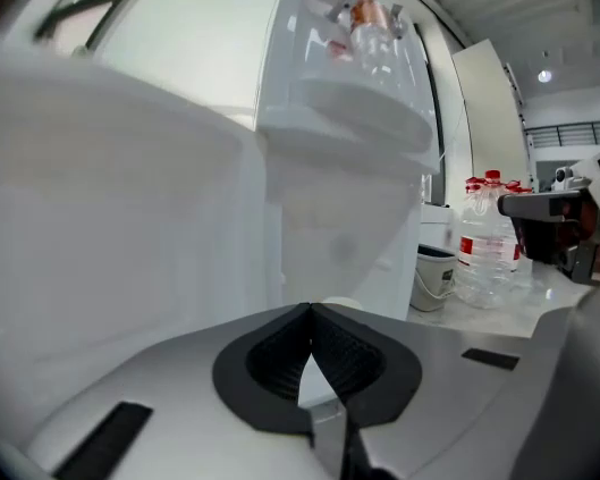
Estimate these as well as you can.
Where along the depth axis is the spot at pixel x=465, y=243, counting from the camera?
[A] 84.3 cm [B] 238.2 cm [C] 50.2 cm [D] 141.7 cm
[C]

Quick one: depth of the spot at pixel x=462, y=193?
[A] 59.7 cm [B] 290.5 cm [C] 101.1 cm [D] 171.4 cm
[C]

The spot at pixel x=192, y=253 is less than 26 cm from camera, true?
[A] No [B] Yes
[B]

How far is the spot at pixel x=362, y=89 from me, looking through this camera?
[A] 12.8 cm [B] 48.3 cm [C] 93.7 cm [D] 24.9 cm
[A]

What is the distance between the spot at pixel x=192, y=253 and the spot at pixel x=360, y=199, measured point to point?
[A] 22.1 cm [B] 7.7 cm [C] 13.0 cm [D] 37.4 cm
[A]

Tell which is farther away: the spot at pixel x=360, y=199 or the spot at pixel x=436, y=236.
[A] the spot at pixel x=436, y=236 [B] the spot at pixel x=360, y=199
[A]

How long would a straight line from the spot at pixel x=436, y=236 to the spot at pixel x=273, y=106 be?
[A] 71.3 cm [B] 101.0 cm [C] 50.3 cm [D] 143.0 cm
[B]

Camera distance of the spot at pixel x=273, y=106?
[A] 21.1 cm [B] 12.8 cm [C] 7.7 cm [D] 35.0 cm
[B]

